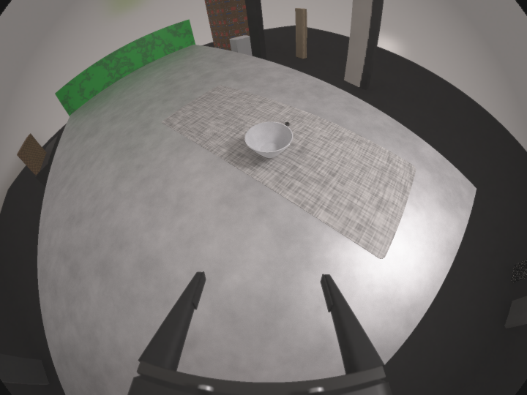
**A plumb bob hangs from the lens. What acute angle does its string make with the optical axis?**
Approximately 33°

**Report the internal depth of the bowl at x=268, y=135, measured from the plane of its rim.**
Approximately 35 mm

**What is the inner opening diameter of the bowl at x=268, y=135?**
Approximately 83 mm

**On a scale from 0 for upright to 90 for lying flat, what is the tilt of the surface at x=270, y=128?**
Approximately 31°

